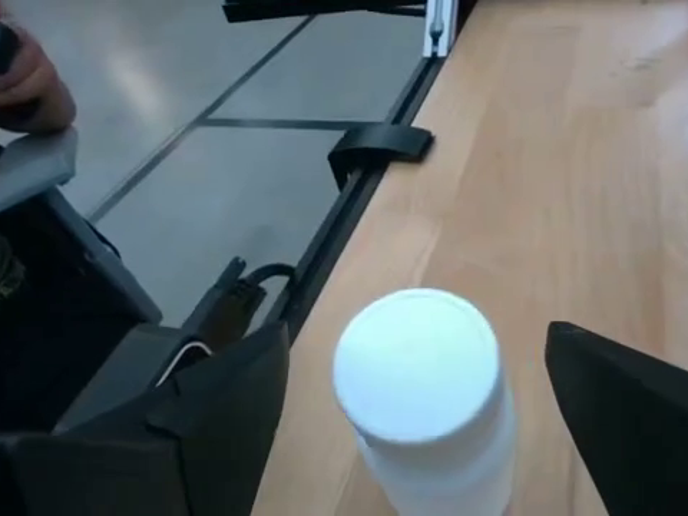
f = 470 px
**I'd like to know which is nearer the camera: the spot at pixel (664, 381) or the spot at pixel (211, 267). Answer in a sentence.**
Looking at the spot at pixel (664, 381) and the spot at pixel (211, 267), the camera sits closer to the spot at pixel (664, 381).

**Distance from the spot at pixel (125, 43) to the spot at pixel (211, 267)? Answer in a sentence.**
The segment joining the spot at pixel (211, 267) and the spot at pixel (125, 43) has a length of 2.69 m.

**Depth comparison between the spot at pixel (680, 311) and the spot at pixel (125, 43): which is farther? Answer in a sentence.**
Of the spot at pixel (680, 311) and the spot at pixel (125, 43), the camera is farther from the spot at pixel (125, 43).

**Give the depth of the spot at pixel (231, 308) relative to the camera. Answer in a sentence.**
From where the picture was taken, the spot at pixel (231, 308) is about 0.18 m away.

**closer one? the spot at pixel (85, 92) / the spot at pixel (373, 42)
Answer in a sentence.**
Comparing the spot at pixel (85, 92) with the spot at pixel (373, 42), the nearer to the camera is the spot at pixel (373, 42).

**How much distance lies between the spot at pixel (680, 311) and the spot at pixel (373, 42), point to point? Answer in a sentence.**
distance from the spot at pixel (680, 311) to the spot at pixel (373, 42) is roughly 2.66 m

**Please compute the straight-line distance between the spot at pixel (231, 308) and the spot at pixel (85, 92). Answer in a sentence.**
The distance of the spot at pixel (231, 308) from the spot at pixel (85, 92) is about 3.35 m.

